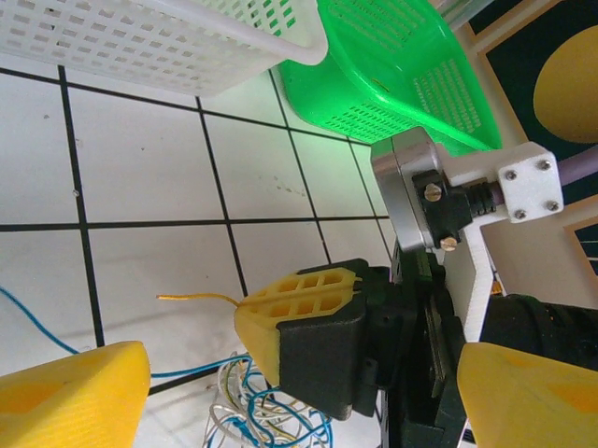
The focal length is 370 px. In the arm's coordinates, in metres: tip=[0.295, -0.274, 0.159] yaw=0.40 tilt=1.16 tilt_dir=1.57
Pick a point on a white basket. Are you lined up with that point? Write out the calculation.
White basket: at (198, 47)
Spot straight below the gripper: (111, 403)
Offset right in the image ~ -0.022 m (measured parallel to the ground, though from here the point appears right of the landing spot)
Offset up in the image ~ 0.193 m
Image right, in the arm's axes = (cos(yaw), sin(yaw)) = (cos(0.40), sin(0.40)) = (0.921, 0.389)
Image up, in the arm's axes = (-sin(yaw), cos(yaw)) = (-0.389, 0.921)
Move = offset right * image right + offset up * image up = -0.022 * (0.921, 0.389) + 0.193 * (-0.389, 0.921) = (-0.095, 0.169) m
New position = tip + move = (0.295, -0.274) + (-0.095, 0.169) = (0.200, -0.105) m
Length of the move = sqrt((-0.095)**2 + 0.169**2) = 0.194 m
Lined up (within 0.02 m)? 0.194 >= 0.02, so no
